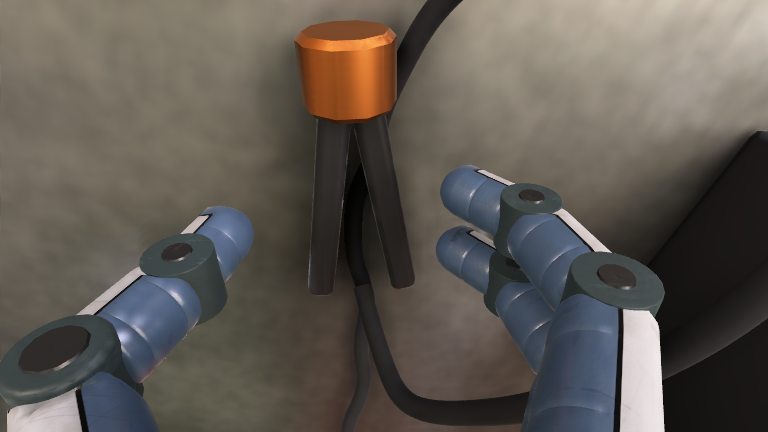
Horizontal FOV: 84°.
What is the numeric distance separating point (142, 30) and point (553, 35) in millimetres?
127

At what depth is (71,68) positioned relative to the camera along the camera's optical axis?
0.132 metres

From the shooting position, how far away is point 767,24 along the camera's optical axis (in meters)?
0.141

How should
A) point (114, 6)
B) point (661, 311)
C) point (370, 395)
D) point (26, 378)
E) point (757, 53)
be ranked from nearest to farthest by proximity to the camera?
point (26, 378), point (114, 6), point (757, 53), point (661, 311), point (370, 395)

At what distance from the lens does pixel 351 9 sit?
0.129 metres

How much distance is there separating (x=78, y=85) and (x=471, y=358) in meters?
0.203

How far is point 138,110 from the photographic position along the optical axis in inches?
5.51

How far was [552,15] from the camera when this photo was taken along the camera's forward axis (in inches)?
5.28

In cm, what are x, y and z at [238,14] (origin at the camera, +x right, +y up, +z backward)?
(-4.3, 6.0, -12.7)

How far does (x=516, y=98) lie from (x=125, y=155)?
137mm

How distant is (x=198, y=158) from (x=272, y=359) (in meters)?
0.110

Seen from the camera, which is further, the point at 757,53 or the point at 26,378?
the point at 757,53

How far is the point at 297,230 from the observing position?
17.0 centimetres

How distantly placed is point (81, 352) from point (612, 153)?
0.171m

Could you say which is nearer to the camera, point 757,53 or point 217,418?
point 757,53

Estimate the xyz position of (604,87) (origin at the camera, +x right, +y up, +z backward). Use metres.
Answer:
(0.077, 0.045, -0.148)

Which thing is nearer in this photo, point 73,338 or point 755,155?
point 73,338

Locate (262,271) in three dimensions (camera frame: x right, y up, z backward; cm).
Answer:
(-5.1, -2.3, -18.0)

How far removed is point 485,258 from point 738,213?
0.379 feet

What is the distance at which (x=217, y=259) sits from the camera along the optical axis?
0.323ft

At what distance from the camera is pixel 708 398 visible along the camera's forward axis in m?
0.154

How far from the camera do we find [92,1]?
0.122 m

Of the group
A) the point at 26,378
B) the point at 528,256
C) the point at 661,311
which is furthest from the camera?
the point at 661,311
